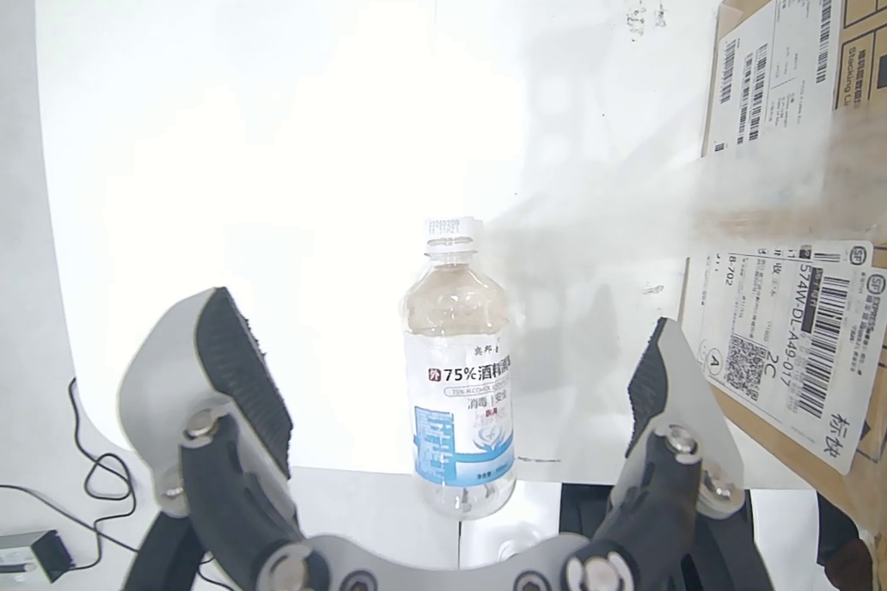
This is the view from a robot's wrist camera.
[request] Does the white label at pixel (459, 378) have a width above 3 cm? Return a boolean.
[reply] True
[request] i want the bottle at pixel (455, 312) where the white label at pixel (459, 378) is. how far left/right, up/down and forward/back in camera terms?
[reply] 0.2 cm right, 3.5 cm down, 0.0 cm forward
[request] Does the bottle come in narrower than 10 cm? Return a boolean.
[reply] True
